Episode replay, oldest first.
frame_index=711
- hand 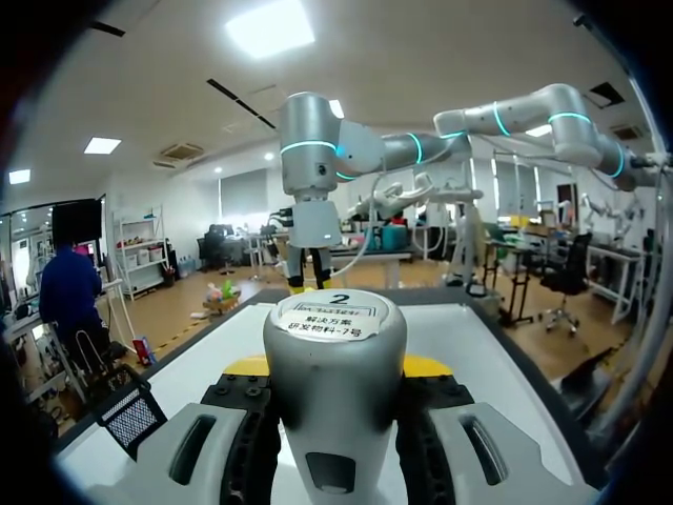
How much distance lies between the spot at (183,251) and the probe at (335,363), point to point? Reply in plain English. Measured point to point, the spot at (183,251) and the probe at (335,363) are 5.68 m apart.
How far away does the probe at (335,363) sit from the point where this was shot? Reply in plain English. The probe at (335,363) lies at roughly 0.06 m from the camera.
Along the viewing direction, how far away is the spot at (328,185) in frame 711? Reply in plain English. The spot at (328,185) in frame 711 is at a depth of 0.36 m.
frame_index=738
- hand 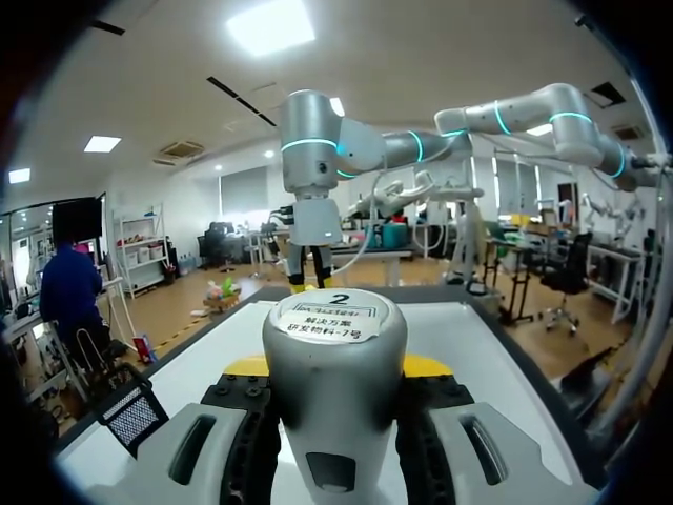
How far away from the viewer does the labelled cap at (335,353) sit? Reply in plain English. The distance from the camera to the labelled cap at (335,353) is 0.06 m.
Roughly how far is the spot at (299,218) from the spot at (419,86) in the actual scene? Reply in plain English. The distance from the spot at (299,218) to the spot at (419,86) is 2.94 m.
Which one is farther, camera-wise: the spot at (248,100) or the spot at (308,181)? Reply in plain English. Looking at the spot at (248,100) and the spot at (308,181), the one further back is the spot at (248,100).
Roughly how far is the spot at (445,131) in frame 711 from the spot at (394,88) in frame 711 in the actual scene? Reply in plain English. The straight-line distance between the spot at (445,131) in frame 711 and the spot at (394,88) in frame 711 is 2.47 m.
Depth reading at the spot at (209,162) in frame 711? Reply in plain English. Relative to the camera, the spot at (209,162) in frame 711 sits at a depth of 3.84 m.
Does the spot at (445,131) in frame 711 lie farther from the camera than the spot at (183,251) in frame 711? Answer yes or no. no
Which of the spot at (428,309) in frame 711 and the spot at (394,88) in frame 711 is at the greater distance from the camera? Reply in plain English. Comparing how far the spot at (428,309) in frame 711 and the spot at (394,88) in frame 711 are from the camera, the farther is the spot at (394,88) in frame 711.
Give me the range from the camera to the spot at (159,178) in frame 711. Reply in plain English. From the look of it, the spot at (159,178) in frame 711 is 3.51 m from the camera.
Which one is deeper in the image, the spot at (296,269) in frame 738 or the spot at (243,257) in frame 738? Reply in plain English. Measured from the camera, the farther of the spot at (243,257) in frame 738 and the spot at (296,269) in frame 738 is the spot at (243,257) in frame 738.
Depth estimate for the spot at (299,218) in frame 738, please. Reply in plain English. From the lens, the spot at (299,218) in frame 738 is about 0.35 m away.
